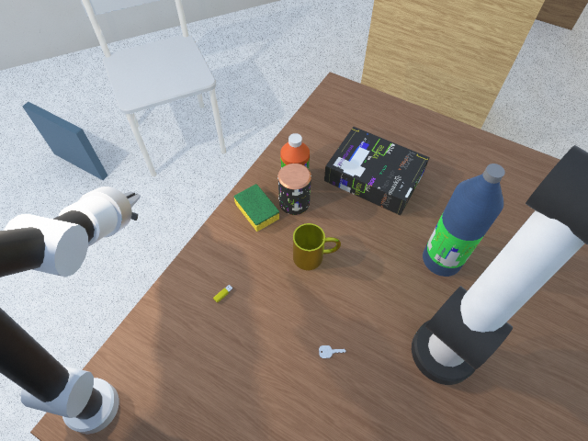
How far are point (151, 254) and the can at pixel (294, 188) from each other? 1273 mm
How far are the sponge at pixel (256, 207) and the box at pixel (376, 170) from each other? 297 mm
How far are point (31, 253) and the mug at pixel (310, 241) from each other? 587 mm
How far are point (471, 244) and point (237, 138) from each other? 1774 mm
How far are point (499, 391) and point (227, 291) from each other? 568 mm
